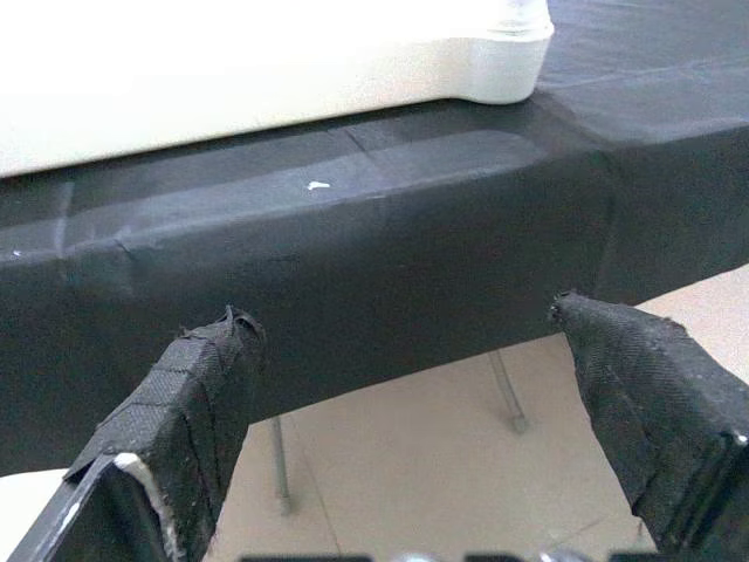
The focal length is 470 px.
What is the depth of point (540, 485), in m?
0.802
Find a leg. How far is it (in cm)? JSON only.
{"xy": [500, 374], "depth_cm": 91.9}
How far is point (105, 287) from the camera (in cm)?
22.9
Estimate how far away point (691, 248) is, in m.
0.337
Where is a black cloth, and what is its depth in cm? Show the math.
Pixel: (667, 409)
Edges: (636, 309), (714, 534)
Size in pixels = sqrt((714 - 636)^2 + (534 - 309)^2) = 238 px
Physical size: about 3.6 cm
Depth = focal length * physical size / size in pixels = 470 * 3.6 / 238 = 7.1 cm
